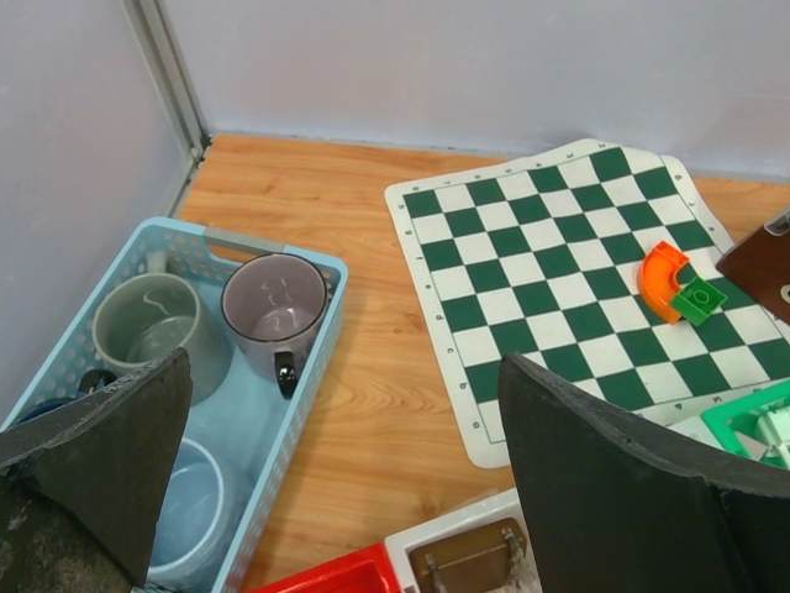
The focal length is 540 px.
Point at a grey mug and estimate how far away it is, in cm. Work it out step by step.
Pixel: (275, 290)
Opposite edges: (249, 362), (293, 255)
Span in pixels = √((293 − 249)² + (362 − 255)²) = 116 px
Actual span ≈ 10.0 cm
Depth = focal length × actual span ÷ span in pixels = 540 × 10.0 ÷ 116 = 46.6 cm
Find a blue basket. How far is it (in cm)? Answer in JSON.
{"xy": [242, 423], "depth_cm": 47.4}
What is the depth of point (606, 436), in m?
0.089
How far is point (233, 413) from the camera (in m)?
0.480
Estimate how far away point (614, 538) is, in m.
0.085
